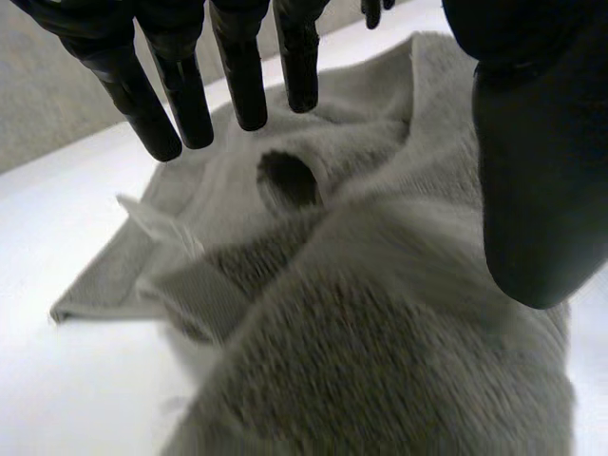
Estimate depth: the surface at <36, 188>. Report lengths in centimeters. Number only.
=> 54.7
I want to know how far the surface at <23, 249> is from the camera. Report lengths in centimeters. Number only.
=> 41.1
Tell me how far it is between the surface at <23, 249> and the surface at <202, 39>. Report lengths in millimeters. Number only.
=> 498
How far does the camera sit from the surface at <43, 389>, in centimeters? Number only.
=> 26.2
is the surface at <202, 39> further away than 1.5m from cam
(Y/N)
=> N
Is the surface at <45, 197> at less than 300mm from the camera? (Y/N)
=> N
